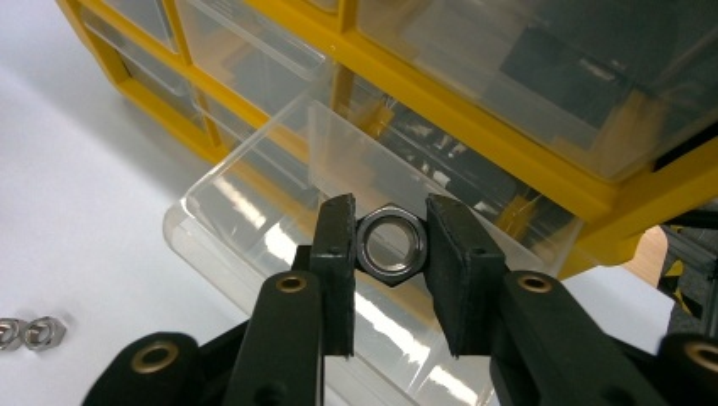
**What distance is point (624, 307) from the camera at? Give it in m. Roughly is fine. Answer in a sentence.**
Seen from the camera, point (624, 307) lies at a depth of 0.34 meters.

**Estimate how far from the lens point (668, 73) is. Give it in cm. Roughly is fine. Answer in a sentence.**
Point (668, 73) sits 10 centimeters from the camera.

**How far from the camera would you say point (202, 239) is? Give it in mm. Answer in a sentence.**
In this image, the depth of point (202, 239) is roughly 123 millimeters.

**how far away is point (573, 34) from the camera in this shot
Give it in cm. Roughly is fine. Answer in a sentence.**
In this image, the depth of point (573, 34) is roughly 10 centimeters.

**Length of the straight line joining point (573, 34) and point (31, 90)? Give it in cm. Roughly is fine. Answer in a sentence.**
Between point (573, 34) and point (31, 90), the distance is 47 centimeters.

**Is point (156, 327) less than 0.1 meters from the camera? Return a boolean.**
False

